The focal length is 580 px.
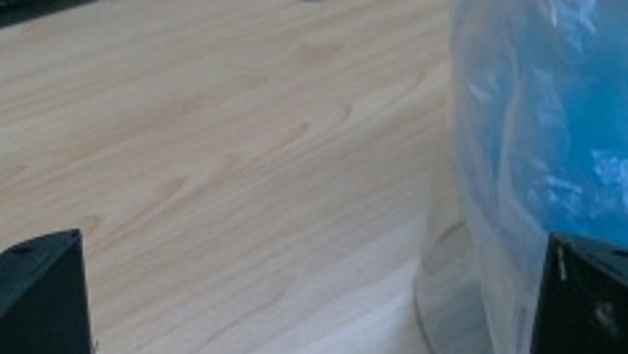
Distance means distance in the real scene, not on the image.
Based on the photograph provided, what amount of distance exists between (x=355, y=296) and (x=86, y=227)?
0.447 ft

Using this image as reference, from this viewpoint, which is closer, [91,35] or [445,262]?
[445,262]

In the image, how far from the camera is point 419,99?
376 millimetres

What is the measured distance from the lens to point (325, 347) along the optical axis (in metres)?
0.23

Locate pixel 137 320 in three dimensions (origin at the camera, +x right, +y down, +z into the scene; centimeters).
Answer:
(-7.6, 6.2, 23.7)

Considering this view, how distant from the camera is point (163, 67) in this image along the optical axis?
15.57 inches

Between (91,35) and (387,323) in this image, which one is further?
(91,35)

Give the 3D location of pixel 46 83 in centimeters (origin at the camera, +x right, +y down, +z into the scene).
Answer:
(-17.8, -6.2, 37.5)

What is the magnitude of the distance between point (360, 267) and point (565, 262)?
180mm

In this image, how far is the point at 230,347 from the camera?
0.23 metres

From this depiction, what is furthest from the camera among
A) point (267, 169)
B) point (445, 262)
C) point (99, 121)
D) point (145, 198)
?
point (99, 121)

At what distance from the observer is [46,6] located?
187.3 centimetres

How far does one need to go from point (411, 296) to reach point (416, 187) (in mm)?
74

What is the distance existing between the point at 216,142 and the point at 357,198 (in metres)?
0.09

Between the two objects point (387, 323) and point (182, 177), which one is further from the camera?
point (182, 177)

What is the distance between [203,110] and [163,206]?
8.8 centimetres

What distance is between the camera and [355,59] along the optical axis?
412mm

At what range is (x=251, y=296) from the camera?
25.1 cm

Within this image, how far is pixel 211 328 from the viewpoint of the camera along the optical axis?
237mm

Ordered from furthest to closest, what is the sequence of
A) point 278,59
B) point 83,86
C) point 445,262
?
1. point 278,59
2. point 83,86
3. point 445,262

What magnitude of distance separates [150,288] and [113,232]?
0.04m

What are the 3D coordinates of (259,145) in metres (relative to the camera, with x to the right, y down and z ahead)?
(-0.032, -0.018, 0.335)

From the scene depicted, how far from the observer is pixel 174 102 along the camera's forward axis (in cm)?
36.5
